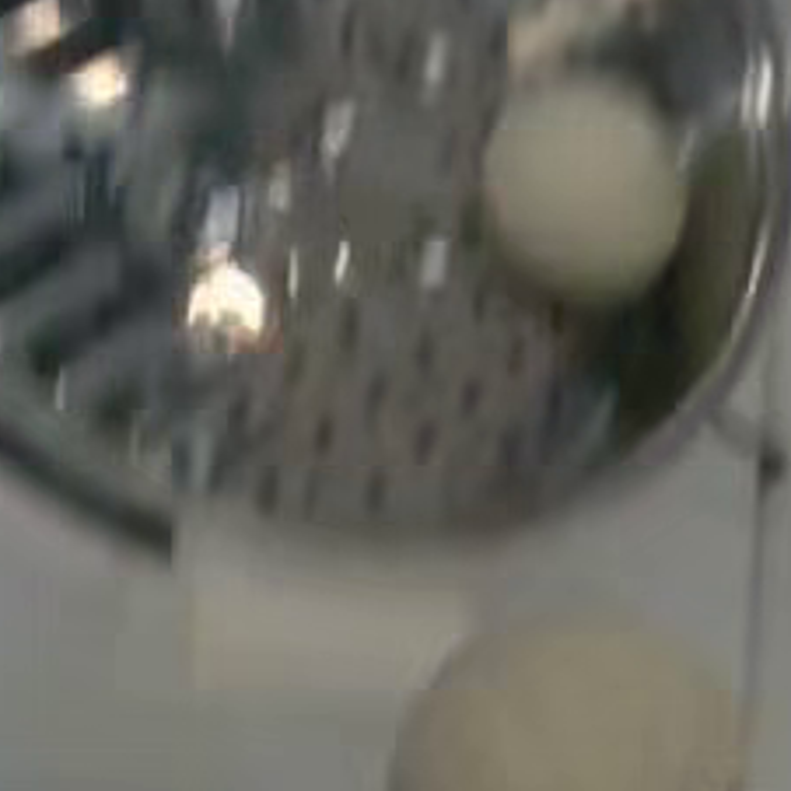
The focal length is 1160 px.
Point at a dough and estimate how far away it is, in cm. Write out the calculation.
Position in the image: (582, 162)
Opposite edges: (556, 82), (611, 303)
Apparent span = √((611 - 556)² + (303 - 82)²) = 228 px
Actual span ≈ 7.4 cm
Depth = focal length · actual span / apparent span = 1160 · 7.4 / 228 = 37.6 cm
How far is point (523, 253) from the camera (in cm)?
39.1
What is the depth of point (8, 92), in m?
0.332
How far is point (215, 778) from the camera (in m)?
0.477
